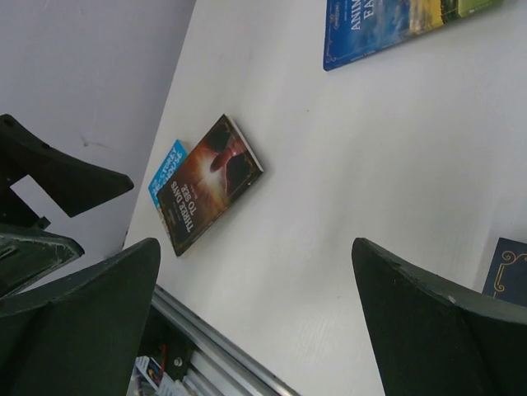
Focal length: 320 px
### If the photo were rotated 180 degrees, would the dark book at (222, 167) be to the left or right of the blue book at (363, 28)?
right

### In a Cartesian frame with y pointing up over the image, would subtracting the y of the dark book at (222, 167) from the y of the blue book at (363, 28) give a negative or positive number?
positive

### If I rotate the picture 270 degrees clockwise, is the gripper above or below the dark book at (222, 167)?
above

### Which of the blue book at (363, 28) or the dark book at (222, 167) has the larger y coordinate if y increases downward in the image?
the dark book

